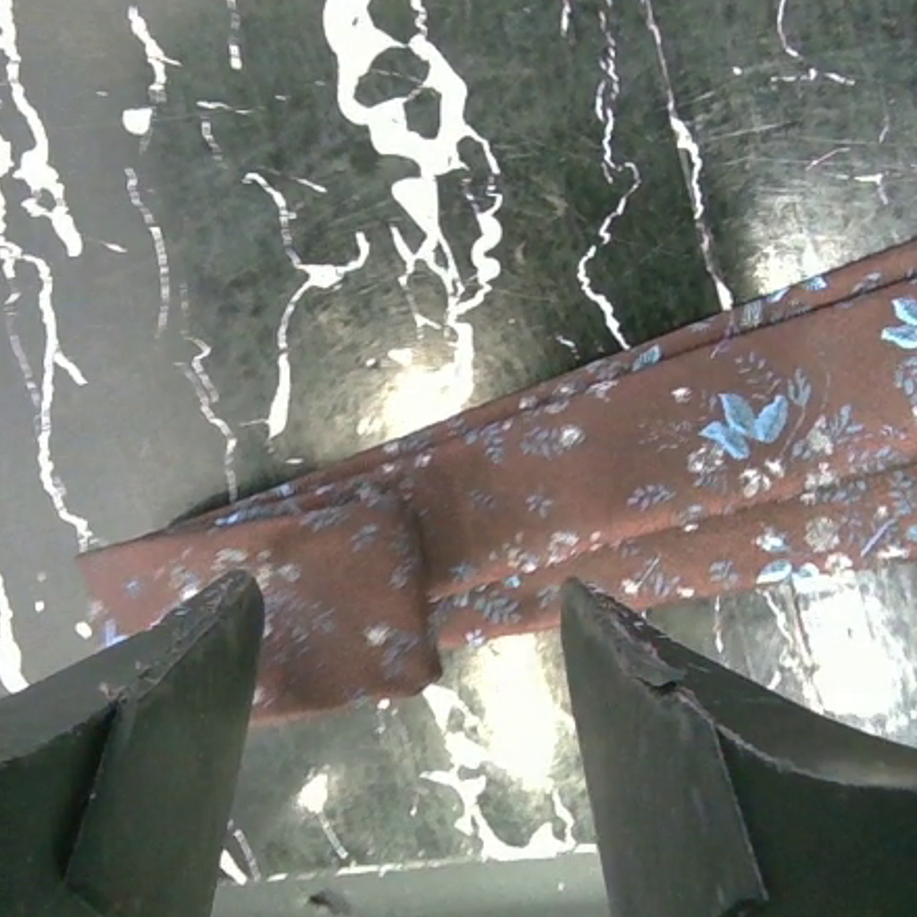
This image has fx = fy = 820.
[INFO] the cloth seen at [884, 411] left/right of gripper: right
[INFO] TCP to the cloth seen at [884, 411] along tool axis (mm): 22
